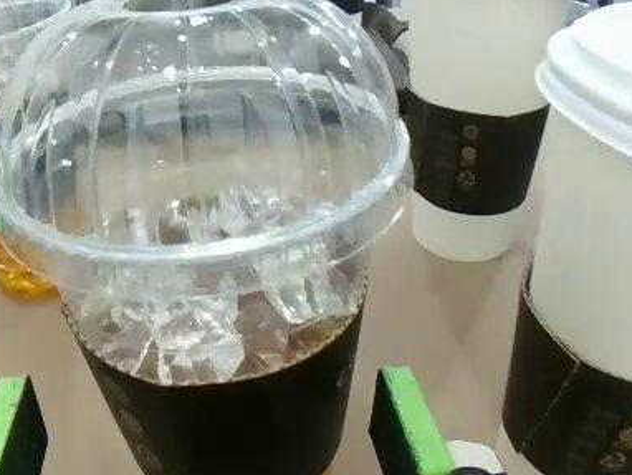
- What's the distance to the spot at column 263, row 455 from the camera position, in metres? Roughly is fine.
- 0.14 metres.
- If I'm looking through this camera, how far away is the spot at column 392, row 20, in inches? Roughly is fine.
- 25 inches.
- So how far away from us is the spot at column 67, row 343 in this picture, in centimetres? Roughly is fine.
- 28 centimetres.
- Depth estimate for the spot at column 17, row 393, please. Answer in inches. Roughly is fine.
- 4 inches.
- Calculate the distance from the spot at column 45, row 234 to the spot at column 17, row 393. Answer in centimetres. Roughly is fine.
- 4 centimetres.
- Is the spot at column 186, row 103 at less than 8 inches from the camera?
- Yes.
